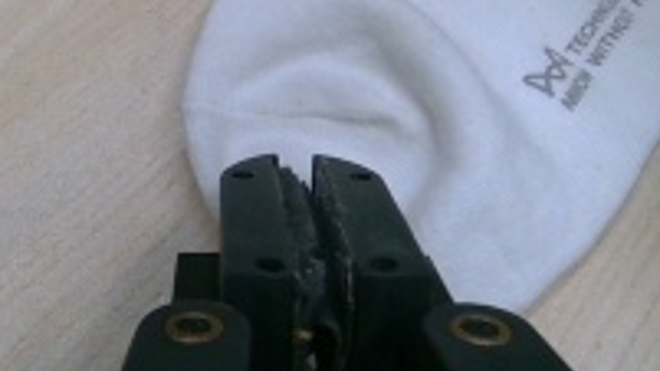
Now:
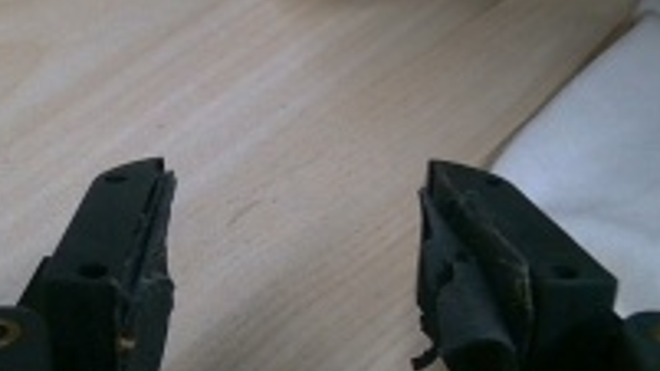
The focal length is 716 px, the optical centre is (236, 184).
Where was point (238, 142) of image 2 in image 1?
out of view
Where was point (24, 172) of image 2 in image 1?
out of view
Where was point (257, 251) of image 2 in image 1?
out of view
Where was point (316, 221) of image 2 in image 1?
[39, 179]
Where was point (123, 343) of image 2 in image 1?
on the gripper
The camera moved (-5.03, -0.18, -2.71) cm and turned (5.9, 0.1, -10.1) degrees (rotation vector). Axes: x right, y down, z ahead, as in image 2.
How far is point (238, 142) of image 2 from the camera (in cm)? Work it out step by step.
Same point in image 1: out of view, so can't triangulate
Depth ~ 15.4 cm
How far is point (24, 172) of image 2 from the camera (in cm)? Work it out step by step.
Same point in image 1: out of view, so can't triangulate
Depth ~ 14.2 cm
